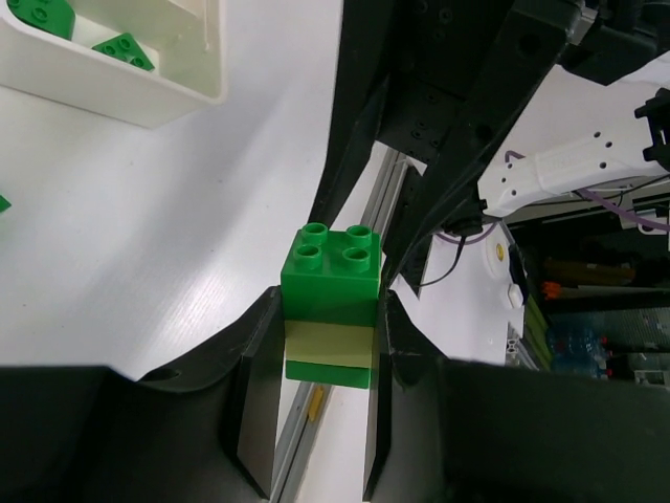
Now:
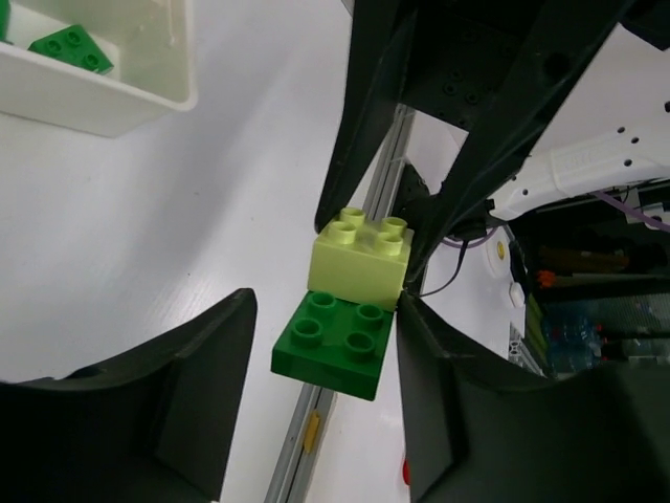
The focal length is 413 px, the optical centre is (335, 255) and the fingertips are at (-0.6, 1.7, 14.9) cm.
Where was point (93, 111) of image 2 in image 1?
[140, 104]
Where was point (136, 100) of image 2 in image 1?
[176, 94]
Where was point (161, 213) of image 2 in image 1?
[189, 197]
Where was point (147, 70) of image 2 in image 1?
[183, 72]
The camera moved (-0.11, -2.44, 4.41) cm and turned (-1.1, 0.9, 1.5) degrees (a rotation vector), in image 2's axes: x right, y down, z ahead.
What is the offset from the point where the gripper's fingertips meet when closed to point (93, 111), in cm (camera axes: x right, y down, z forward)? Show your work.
Same point in image 1: (140, 104)
Lens distortion: small
With the camera's turn undone = (140, 104) rotated by (1.1, -0.9, -1.5) degrees = (127, 99)
Parallax in x = 127 - 93 = 34 px
Pixels from centre = 127 - 335 = -208 px
Depth = (focal length · move right - pixels from centre · move ahead) / parallax = (413 · (-0.11) - (-208) · 4.41) / 34 = (-45.43 - (-917.28)) / 34 = 871.85 / 34 = 25.6 cm
Right of the camera ≈ -15.2 cm
Down from the camera ≈ -9.0 cm
From the fingertips = (right, down, depth) - fingertips = (-15.2, -9.0, 25.6) - (-0.6, 1.7, 14.9) = (-14.6, -10.7, 10.7) cm
If I closed now, would that point be between the fingertips? no
